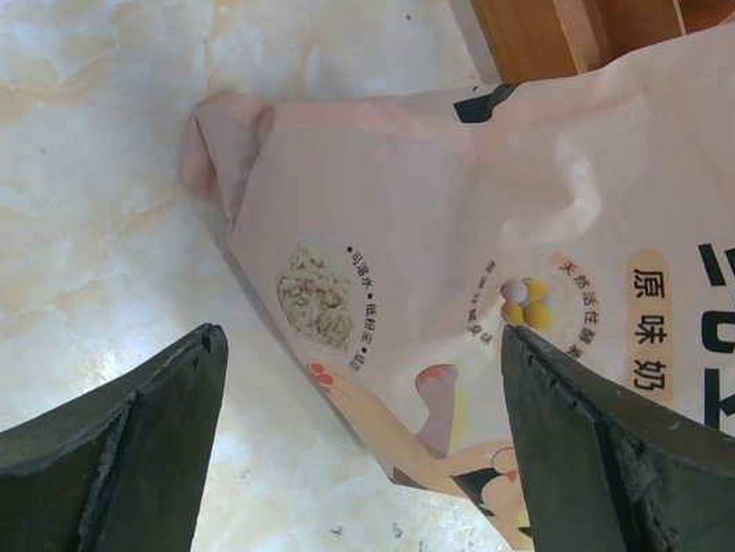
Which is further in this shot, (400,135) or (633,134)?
(400,135)

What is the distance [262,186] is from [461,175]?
0.073 meters

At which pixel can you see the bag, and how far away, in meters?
(596, 239), 0.150 meters

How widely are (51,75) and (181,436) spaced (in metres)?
0.161

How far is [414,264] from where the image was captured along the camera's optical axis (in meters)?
0.175

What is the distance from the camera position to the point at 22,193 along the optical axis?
0.691 feet

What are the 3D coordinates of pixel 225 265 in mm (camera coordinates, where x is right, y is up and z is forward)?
(-61, 5, 253)

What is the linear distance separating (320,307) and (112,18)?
0.135 metres

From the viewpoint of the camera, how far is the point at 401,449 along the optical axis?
0.655 feet

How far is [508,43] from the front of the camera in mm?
302

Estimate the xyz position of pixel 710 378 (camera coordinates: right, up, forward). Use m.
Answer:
(0.081, -0.024, 0.141)

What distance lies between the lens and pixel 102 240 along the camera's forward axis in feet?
0.744

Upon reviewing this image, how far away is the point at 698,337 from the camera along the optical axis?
5.58 inches

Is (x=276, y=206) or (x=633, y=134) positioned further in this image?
(x=276, y=206)

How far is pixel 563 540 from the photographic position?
0.107 metres

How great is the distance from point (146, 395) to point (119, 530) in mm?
21

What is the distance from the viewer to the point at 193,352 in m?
0.125

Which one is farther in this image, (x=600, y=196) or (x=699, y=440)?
(x=600, y=196)
